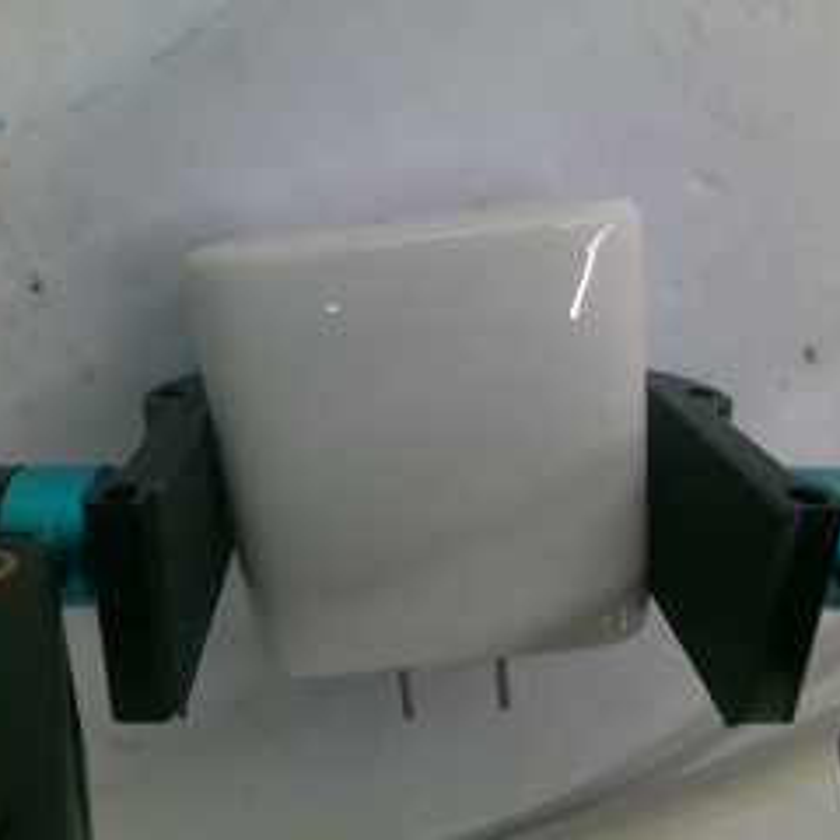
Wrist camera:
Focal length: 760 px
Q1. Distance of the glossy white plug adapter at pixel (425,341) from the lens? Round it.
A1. approximately 7 centimeters

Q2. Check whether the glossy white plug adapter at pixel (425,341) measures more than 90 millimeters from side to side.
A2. nope

